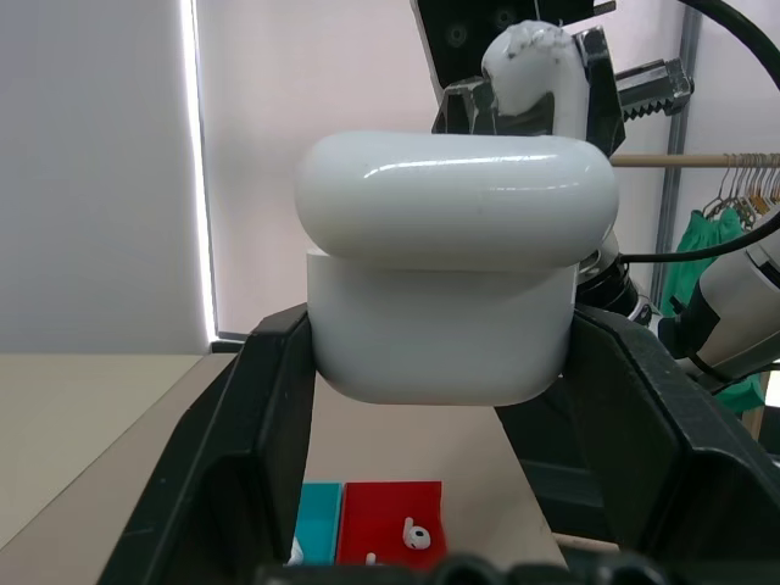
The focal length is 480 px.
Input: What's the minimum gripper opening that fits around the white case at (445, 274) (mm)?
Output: 49
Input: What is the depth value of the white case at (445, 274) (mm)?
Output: 85
